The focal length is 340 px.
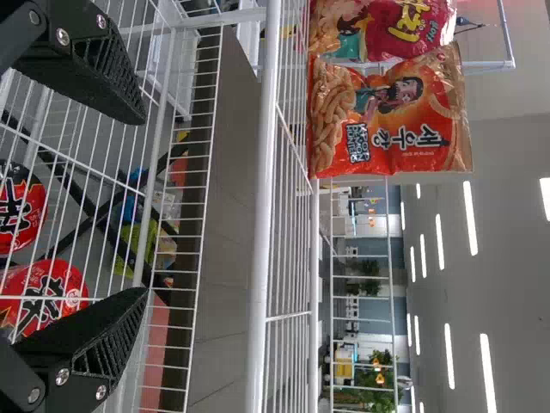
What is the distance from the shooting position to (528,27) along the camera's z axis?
4.930ft

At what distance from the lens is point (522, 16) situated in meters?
1.52

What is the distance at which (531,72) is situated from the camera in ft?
4.71

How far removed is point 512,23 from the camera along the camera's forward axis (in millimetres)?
1528

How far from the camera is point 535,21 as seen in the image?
4.930ft

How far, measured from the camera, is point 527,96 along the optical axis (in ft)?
4.63

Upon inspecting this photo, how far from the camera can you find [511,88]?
1.44 meters
